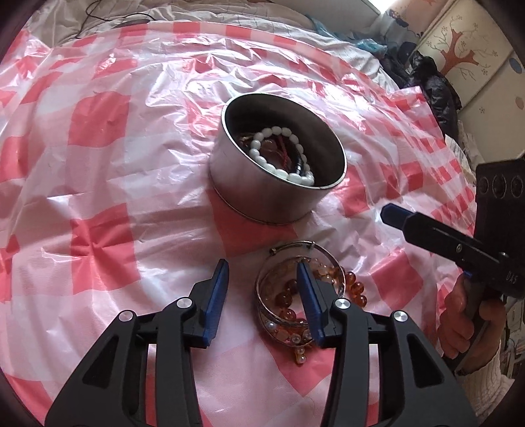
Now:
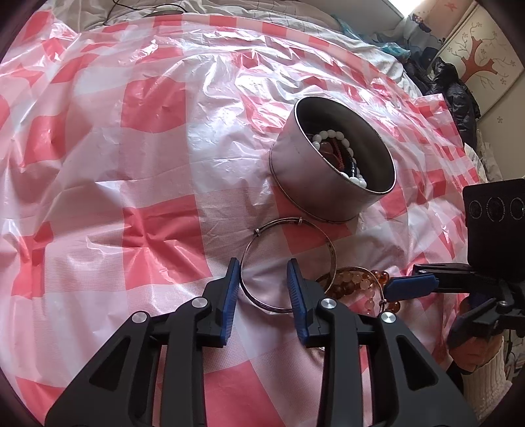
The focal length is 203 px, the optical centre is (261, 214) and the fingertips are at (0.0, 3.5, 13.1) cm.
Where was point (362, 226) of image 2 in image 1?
[313, 225]
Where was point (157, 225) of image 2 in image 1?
[98, 234]
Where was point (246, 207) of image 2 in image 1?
[177, 212]
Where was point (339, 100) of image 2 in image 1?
[297, 97]
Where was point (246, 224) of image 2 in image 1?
[177, 229]
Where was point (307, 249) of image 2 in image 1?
[245, 252]
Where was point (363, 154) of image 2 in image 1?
[315, 149]
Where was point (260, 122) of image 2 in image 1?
[202, 126]
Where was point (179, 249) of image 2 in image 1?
[115, 255]
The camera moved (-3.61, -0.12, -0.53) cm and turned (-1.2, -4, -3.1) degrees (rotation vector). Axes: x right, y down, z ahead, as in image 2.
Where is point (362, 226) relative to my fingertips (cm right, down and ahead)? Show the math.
In image 1: (313, 225)
Lens distortion: too large to triangulate
Depth ~ 16.0 cm
Right of the camera ~ 8.8 cm
Down from the camera ~ 1.0 cm
From the fingertips = (right, down, depth) - fingertips = (8.8, 1.0, 16.0) - (0.0, 3.5, 13.1) = (8.8, -2.5, 2.9) cm
Is that point where the fingertips would close? no
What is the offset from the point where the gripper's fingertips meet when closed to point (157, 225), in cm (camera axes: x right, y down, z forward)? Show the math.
In image 1: (98, 234)
Lens distortion: too large to triangulate
Depth ~ 11.3 cm
Right of the camera ~ -6.4 cm
Down from the camera ~ 0.7 cm
From the fingertips = (right, down, depth) - fingertips = (-6.4, 0.7, 11.3) - (0.0, 3.5, 13.1) = (-6.4, -2.8, -1.8) cm
Is that point where the fingertips would close? no
